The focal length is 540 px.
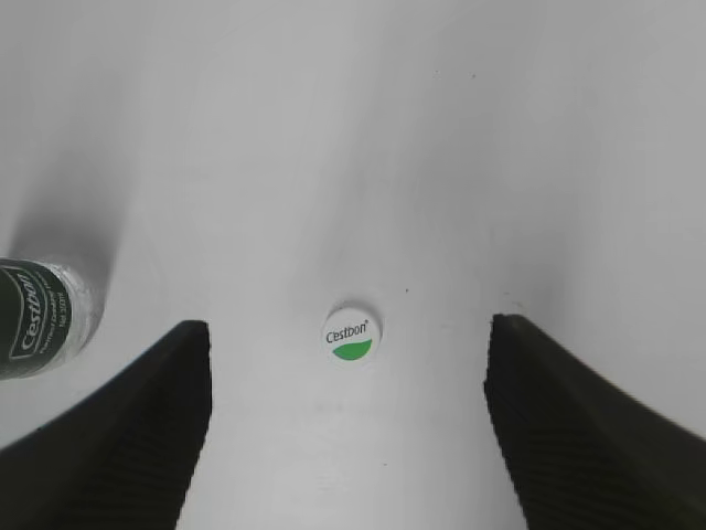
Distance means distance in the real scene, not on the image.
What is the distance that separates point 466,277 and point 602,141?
0.099m

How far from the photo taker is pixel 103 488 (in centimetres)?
7.2

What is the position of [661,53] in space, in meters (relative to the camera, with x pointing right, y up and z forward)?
(0.158, 0.099, 0.283)

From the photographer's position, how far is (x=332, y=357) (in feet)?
0.916

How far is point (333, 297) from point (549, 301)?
111 mm

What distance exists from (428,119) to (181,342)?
0.215 meters

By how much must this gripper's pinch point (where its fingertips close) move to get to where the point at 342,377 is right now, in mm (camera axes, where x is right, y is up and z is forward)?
(-6, -43, 158)

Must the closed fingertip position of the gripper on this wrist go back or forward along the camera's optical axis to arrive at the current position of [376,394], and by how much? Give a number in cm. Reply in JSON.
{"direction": "forward", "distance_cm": 15.7}

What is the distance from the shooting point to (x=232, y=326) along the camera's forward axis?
28.5 centimetres

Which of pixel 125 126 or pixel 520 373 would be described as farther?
pixel 125 126

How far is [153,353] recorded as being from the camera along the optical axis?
3.91 inches

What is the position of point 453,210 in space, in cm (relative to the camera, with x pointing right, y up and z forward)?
(5.1, 1.8, 28.3)

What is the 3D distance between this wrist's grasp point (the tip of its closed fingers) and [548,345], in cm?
4.2

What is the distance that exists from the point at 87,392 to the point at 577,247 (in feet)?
0.870

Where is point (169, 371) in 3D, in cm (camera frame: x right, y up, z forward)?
(-3.3, -2.2, 9.6)

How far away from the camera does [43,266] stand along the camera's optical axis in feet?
0.856

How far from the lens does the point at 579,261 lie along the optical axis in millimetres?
277

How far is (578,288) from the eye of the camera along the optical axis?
10.88 inches

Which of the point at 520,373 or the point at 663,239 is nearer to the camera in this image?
the point at 520,373

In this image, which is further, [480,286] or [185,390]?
[480,286]

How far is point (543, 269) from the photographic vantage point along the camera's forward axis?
27.8cm

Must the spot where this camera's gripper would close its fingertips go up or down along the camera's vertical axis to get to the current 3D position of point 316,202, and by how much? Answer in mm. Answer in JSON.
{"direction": "up", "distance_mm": 48}

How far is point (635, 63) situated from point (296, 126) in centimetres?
18.0

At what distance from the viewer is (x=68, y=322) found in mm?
257

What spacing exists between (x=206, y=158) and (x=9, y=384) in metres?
0.159
